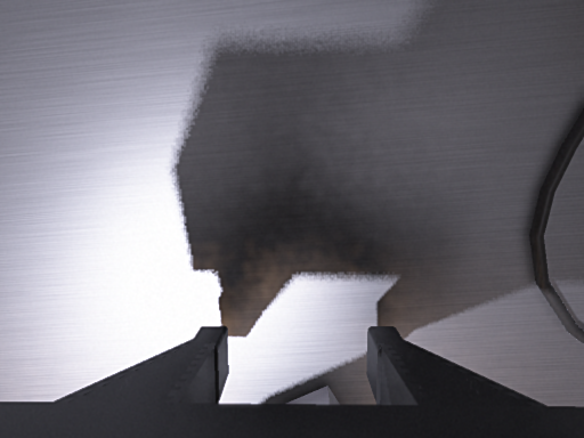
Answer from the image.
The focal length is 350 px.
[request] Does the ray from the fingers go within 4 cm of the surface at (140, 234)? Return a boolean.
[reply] False
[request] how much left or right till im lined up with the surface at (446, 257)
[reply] 51 mm to the right
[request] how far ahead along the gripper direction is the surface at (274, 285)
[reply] Roughly 8 mm
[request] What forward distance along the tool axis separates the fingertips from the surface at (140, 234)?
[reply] Roughly 6 mm
